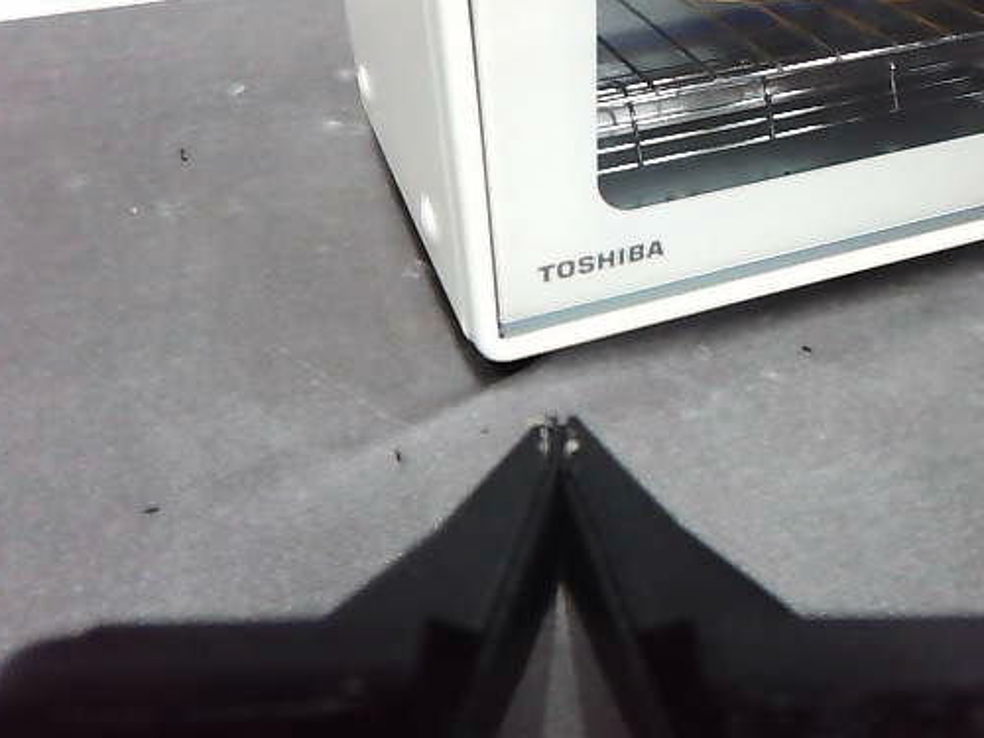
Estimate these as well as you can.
Looking down the gripper's axis, the fingertips are behind the oven by 14.2 cm.
In the photo, the oven is found to the right of the gripper.
